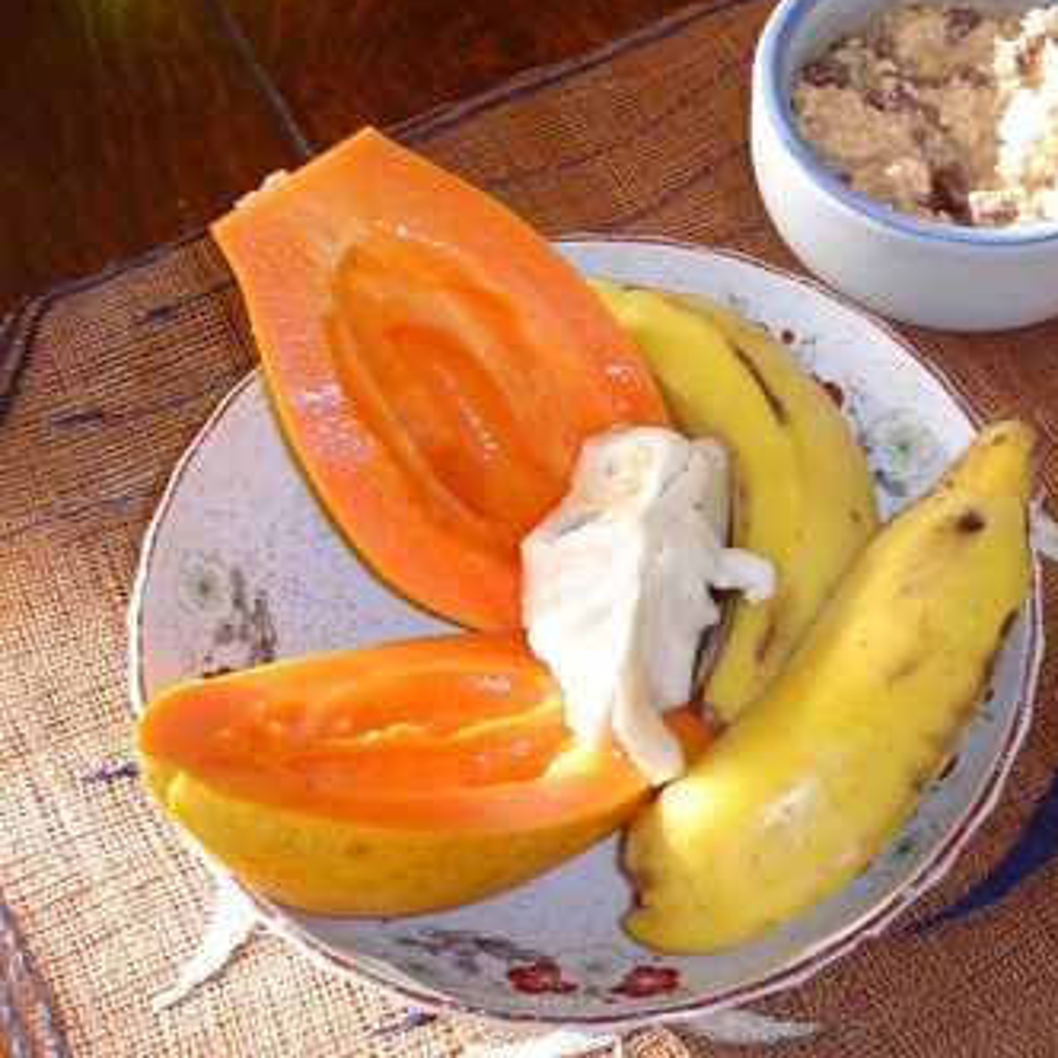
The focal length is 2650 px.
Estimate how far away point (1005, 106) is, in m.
0.82
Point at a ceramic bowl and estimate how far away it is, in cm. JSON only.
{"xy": [1018, 253], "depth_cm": 78.2}
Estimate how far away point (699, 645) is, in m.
0.71
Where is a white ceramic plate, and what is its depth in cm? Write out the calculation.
Position in the image: (568, 916)
Edge pixels: (129, 629), (1021, 737)
Span in the image = √((1021 − 129)² + (737 − 629)²) = 899 px
True span ≈ 24.8 cm
Distance from the camera = focal length × true span / span in the image = 2650 × 24.8 / 899 = 73.1 cm
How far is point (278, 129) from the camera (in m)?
0.90
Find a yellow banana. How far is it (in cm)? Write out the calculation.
Position in the image: (842, 715)
Edge pixels: (664, 951), (1034, 434)
Span in the image = √((1034 − 664)² + (951 − 434)²) = 636 px
True span ≈ 16.1 cm
Distance from the camera = focal length × true span / span in the image = 2650 × 16.1 / 636 = 67.1 cm
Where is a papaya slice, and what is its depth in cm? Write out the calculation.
Position in the image: (387, 772)
Edge pixels: (138, 766), (699, 747)
Span in the image = √((699 − 138)² + (766 − 747)²) = 561 px
True span ≈ 14.0 cm
Distance from the camera = focal length × true span / span in the image = 2650 × 14.0 / 561 = 66.1 cm
